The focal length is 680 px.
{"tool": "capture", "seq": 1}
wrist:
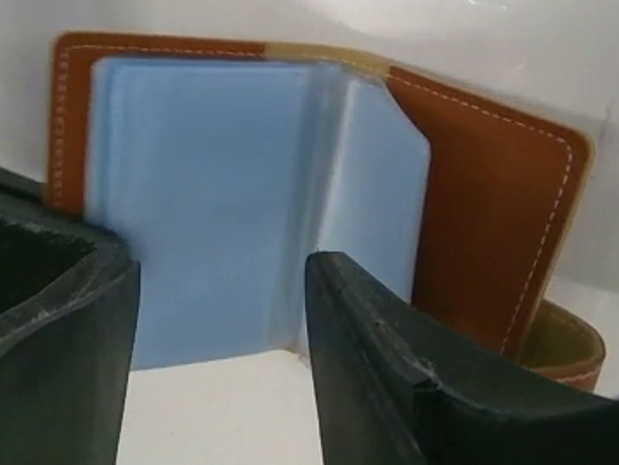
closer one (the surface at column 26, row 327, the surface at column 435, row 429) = The surface at column 435, row 429.
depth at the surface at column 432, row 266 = 186 millimeters.
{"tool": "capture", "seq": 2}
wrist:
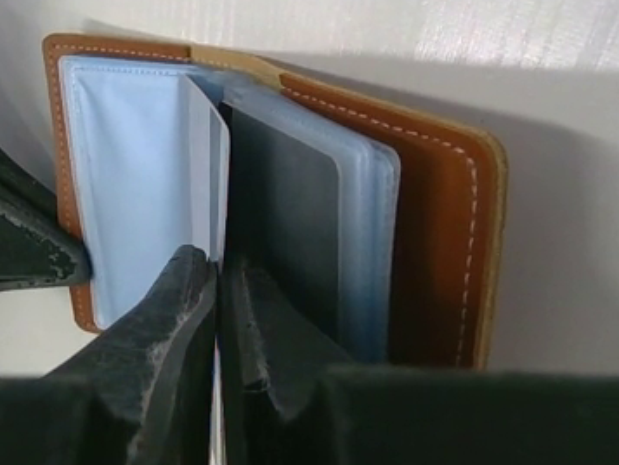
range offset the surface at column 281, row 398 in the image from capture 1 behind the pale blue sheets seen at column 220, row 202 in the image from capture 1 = 71 millimeters.
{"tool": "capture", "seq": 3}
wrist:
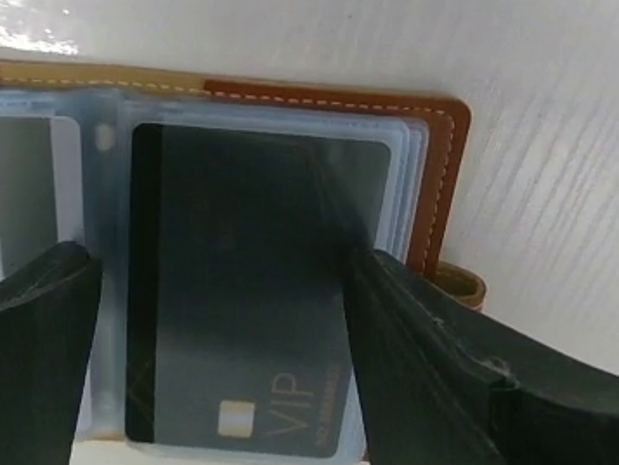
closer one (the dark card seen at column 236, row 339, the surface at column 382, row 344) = The surface at column 382, row 344.
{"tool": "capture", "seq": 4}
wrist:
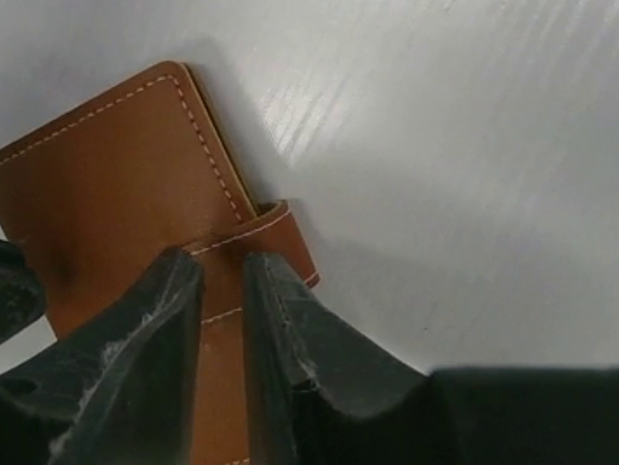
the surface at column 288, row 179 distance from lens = 179 millimeters.
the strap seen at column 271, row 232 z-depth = 172 millimeters.
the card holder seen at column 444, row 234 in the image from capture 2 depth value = 131 millimeters.
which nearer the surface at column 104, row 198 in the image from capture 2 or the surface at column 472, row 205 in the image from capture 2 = The surface at column 472, row 205 in the image from capture 2.
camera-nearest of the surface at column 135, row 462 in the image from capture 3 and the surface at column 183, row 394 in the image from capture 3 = The surface at column 183, row 394 in the image from capture 3.
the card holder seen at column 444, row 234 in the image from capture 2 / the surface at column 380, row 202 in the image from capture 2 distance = 18 millimeters.
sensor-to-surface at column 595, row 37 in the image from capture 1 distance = 182 millimeters.
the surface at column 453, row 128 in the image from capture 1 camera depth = 175 millimeters.
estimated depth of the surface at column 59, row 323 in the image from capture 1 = 94 millimeters.
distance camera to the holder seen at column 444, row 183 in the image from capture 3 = 160 millimeters.
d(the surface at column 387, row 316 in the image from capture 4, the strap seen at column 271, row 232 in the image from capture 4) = 39 millimeters.
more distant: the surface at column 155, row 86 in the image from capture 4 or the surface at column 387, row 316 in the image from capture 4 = The surface at column 387, row 316 in the image from capture 4.
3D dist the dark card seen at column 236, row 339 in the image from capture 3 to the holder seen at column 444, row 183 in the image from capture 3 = 61 millimeters.
